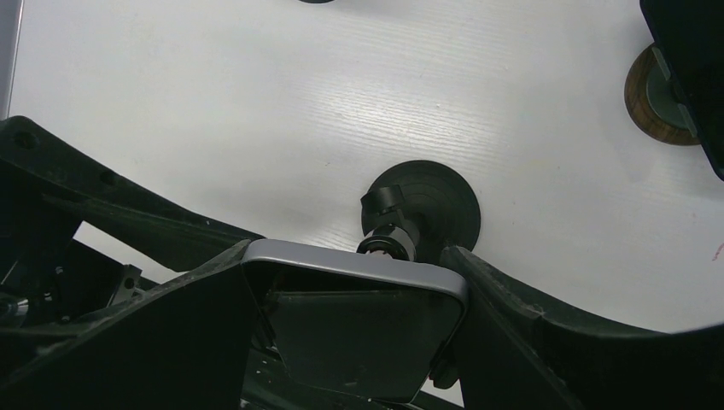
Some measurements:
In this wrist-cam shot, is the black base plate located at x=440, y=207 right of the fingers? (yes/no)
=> yes
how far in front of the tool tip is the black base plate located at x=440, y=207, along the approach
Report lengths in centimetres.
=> 13.6 cm
